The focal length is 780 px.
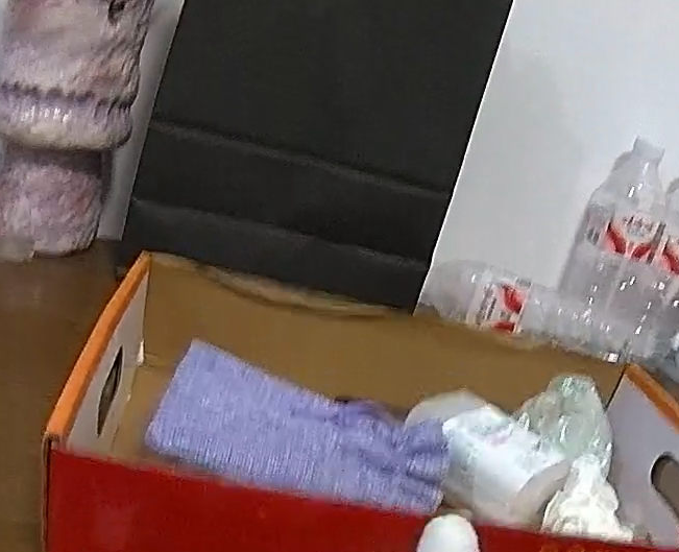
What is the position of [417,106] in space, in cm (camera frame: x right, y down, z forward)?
(6.1, -13.8, 62.3)

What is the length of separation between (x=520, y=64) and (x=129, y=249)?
40.6cm

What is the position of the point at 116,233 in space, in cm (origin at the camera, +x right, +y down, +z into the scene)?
(-21.3, -4.5, 72.7)

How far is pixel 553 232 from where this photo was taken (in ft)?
2.581

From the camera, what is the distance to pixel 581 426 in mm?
439

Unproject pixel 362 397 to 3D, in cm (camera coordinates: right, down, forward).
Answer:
(1.4, 7.7, 49.5)

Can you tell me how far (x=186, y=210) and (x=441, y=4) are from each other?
10.34 inches

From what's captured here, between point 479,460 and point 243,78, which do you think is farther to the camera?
point 243,78

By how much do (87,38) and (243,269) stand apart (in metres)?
0.231

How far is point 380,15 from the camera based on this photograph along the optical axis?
60.6 centimetres

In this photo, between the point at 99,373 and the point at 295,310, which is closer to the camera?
the point at 99,373

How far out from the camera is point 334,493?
12.79 inches

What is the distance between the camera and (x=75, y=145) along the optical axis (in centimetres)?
60.4

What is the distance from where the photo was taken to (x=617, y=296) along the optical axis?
29.84 inches

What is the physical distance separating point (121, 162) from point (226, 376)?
407mm

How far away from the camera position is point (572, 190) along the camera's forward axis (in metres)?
0.776

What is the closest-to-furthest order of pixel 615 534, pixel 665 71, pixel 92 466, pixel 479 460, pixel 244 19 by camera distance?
pixel 92 466, pixel 615 534, pixel 479 460, pixel 244 19, pixel 665 71

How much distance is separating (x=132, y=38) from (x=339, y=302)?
304 millimetres

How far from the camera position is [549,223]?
2.575ft

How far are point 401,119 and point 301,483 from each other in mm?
379

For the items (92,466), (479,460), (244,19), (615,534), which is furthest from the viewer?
(244,19)

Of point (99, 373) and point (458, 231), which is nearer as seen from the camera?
point (99, 373)

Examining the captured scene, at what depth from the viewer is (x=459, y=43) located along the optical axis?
2.007 ft
